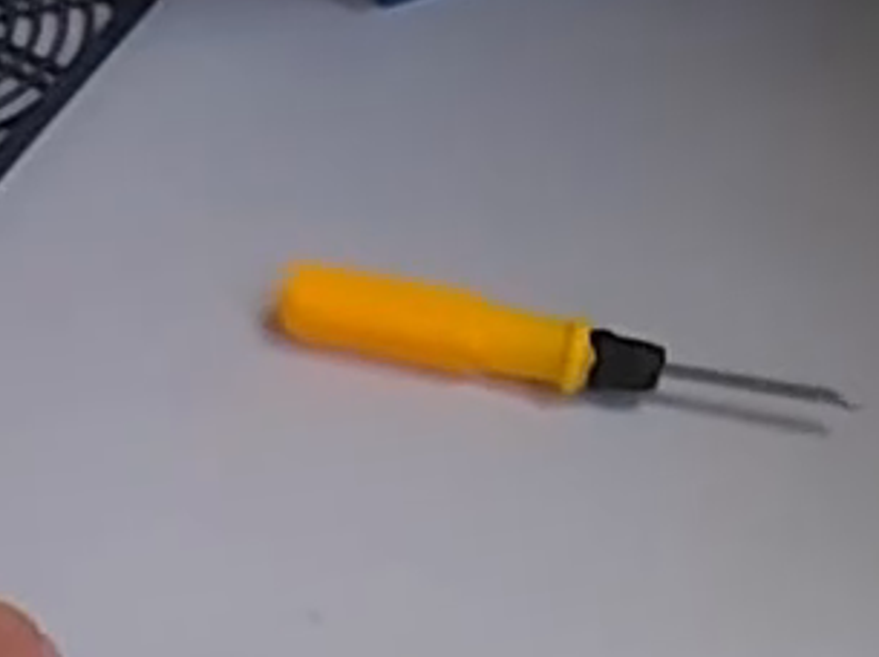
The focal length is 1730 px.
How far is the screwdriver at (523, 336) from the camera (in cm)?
40.9
